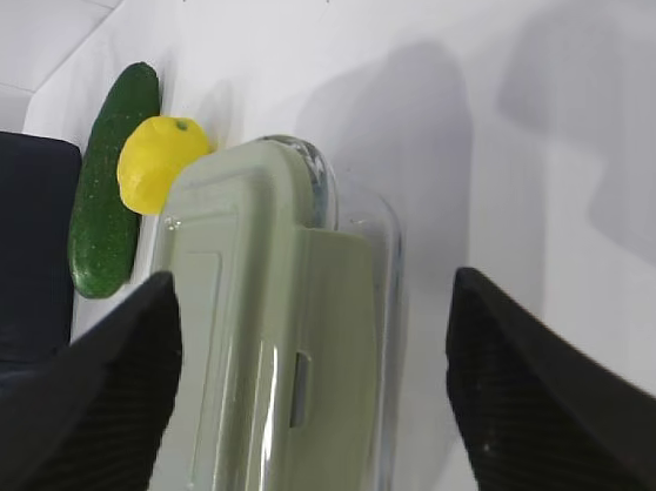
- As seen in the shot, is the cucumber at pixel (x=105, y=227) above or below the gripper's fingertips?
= Above
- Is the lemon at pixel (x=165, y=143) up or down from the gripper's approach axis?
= down
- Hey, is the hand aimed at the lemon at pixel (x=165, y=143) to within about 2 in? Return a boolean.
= False
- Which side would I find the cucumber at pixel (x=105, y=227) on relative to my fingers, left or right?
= left
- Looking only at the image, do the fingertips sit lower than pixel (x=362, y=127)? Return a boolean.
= True
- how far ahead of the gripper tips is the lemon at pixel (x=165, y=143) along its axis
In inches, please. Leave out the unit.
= 7.6
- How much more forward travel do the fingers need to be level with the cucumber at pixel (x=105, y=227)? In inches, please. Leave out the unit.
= 9.8
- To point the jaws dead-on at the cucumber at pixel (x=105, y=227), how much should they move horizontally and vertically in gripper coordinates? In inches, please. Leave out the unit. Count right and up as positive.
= [-5.3, -4.4]
